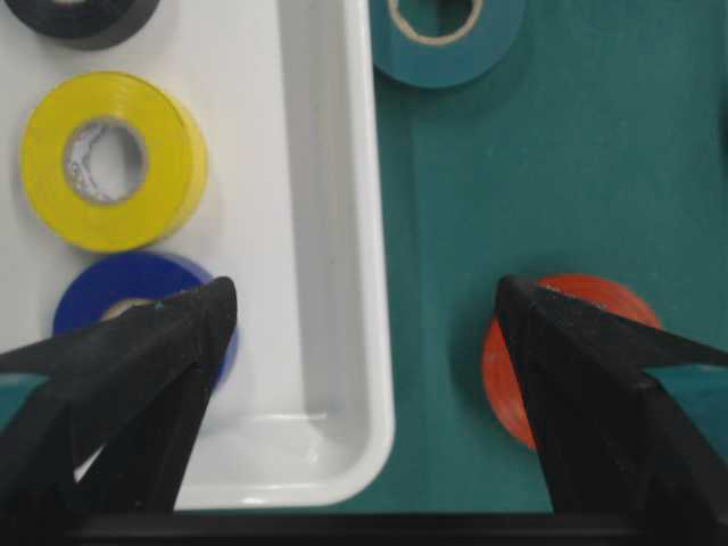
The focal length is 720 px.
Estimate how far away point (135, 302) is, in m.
0.303
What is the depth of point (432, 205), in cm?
30.9
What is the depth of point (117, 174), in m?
0.316
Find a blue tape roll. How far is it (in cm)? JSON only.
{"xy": [132, 275], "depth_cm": 30.2}
